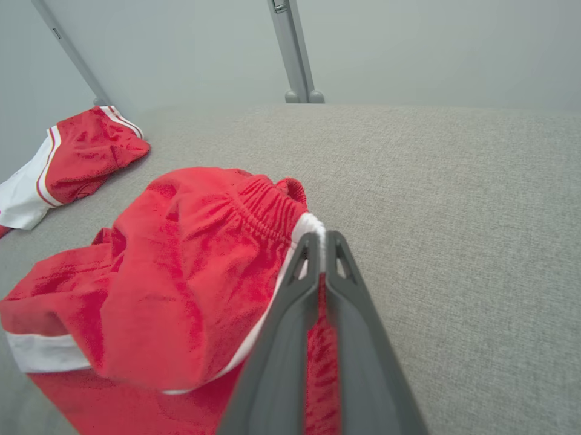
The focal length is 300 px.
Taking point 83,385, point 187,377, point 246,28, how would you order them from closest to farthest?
point 187,377
point 83,385
point 246,28

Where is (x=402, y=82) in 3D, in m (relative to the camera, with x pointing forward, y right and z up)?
(0.601, 0.233, 0.281)

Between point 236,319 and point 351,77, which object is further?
point 351,77

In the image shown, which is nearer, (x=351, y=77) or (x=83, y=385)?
(x=83, y=385)

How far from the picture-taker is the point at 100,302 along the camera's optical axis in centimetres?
15.8

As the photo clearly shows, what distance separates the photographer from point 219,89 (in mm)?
869

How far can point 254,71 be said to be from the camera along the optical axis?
764 millimetres

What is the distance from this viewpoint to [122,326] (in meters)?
0.134

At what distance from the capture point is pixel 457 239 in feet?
0.624

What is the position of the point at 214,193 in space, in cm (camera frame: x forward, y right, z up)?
(16.0, -3.9, 1.3)

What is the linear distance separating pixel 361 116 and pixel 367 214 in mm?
175

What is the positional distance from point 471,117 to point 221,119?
0.322m

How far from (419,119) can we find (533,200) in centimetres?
15.5

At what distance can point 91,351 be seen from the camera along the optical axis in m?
0.144

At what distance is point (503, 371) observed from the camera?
0.448ft

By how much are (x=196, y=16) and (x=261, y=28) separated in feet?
0.614

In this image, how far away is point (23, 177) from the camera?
0.389 metres

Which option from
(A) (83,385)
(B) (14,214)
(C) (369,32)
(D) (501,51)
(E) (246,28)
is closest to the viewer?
(A) (83,385)

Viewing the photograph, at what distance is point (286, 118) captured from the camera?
39.0cm

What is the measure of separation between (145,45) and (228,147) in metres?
0.767

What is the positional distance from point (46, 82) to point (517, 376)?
146.5cm

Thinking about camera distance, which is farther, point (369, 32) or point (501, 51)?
point (369, 32)

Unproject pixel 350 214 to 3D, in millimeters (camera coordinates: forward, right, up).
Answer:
(230, 47, 3)
